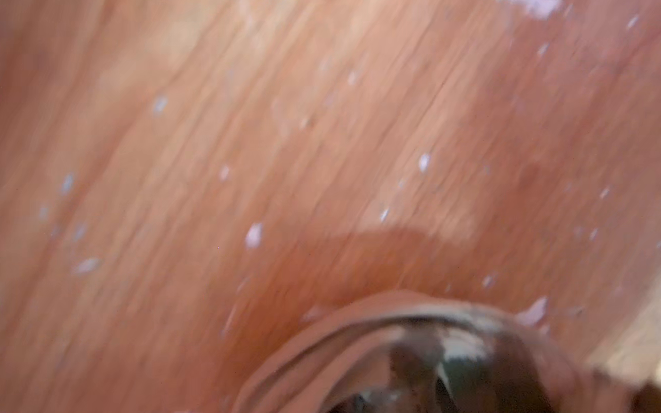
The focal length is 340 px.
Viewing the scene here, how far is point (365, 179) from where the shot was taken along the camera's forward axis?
89mm

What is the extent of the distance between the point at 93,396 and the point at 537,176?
0.418ft

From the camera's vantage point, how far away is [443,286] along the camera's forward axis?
0.096m

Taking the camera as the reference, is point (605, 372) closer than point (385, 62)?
No

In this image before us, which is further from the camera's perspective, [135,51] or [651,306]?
[651,306]

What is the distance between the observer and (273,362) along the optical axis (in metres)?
0.095

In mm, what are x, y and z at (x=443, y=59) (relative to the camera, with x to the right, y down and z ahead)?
(30, -36, 85)

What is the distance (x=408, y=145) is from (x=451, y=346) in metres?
0.057

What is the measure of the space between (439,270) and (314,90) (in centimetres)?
5.7

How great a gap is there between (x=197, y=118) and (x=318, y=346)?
61 mm

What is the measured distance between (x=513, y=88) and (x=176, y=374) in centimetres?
11.3

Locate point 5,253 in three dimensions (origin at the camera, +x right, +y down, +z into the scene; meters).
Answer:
(-0.068, 0.009, 0.087)

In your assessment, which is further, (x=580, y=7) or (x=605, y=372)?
(x=605, y=372)

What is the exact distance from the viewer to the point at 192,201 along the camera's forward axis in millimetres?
87

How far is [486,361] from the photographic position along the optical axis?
0.324ft

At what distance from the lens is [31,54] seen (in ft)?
0.264

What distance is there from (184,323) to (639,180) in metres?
0.139

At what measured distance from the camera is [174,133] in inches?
3.33

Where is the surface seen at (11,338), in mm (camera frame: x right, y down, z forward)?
(-69, 27, 90)

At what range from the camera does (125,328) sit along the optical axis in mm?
91

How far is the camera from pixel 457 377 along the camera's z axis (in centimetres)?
9.8
